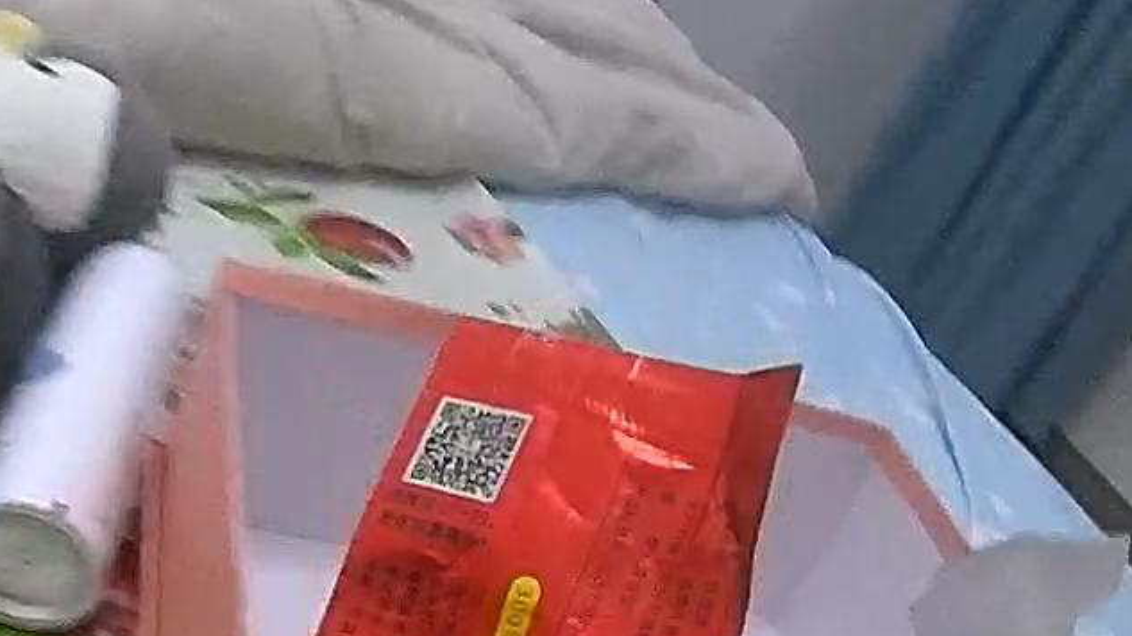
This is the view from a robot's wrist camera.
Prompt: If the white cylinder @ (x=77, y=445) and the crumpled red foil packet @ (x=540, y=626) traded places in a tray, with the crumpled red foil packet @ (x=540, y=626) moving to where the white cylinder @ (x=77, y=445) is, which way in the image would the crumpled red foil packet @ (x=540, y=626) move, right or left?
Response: left

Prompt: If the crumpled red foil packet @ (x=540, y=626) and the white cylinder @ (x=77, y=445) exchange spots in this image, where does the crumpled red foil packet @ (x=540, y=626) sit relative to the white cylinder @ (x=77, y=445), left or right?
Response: left

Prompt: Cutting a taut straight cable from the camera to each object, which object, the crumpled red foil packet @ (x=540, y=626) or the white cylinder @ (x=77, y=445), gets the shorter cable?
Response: the crumpled red foil packet

